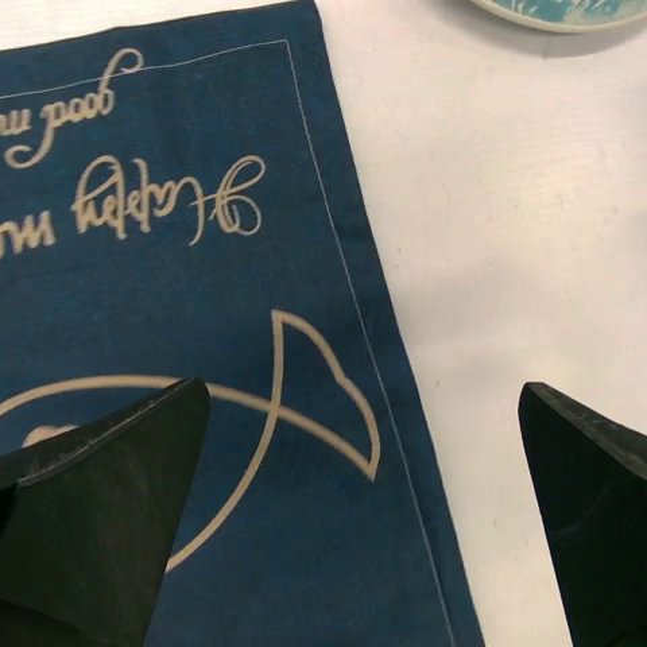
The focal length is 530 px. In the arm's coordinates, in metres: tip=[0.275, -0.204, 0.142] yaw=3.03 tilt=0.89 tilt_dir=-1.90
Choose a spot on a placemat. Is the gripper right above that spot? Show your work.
Placemat: pixel (162, 225)
Spot straight below the gripper: (310, 361)
Offset right in the image: about -0.070 m
Offset up in the image: about 0.065 m
Image right, in the arm's axes = (cos(yaw), sin(yaw)) = (cos(3.03), sin(3.03)) = (-0.994, 0.111)
Image up, in the arm's axes = (-sin(yaw), cos(yaw)) = (-0.111, -0.994)
Move = offset right * image right + offset up * image up = -0.070 * (-0.994, 0.111) + 0.065 * (-0.111, -0.994) = (0.062, -0.072) m
Target = tip + move = (0.275, -0.204) + (0.062, -0.072) = (0.337, -0.276) m
Length of the move = sqrt(0.062^2 + (-0.072)^2) = 0.095 m
Lined up (within 0.02 m)? 0.095 >= 0.02, so no
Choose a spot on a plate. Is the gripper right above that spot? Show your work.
Plate: pixel (593, 20)
Spot straight below the gripper: (310, 361)
Offset right in the image: about 0.138 m
Offset up in the image: about 0.175 m
Image right, in the arm's axes = (cos(yaw), sin(yaw)) = (cos(3.03), sin(3.03)) = (-0.994, 0.111)
Image up, in the arm's axes = (-sin(yaw), cos(yaw)) = (-0.111, -0.994)
Move = offset right * image right + offset up * image up = 0.138 * (-0.994, 0.111) + 0.175 * (-0.111, -0.994) = (-0.157, -0.159) m
Target = tip + move = (0.275, -0.204) + (-0.157, -0.159) = (0.118, -0.363) m
Length of the move = sqrt((-0.157)^2 + (-0.159)^2) = 0.223 m
Lined up (within 0.02 m)? 0.223 >= 0.02, so no
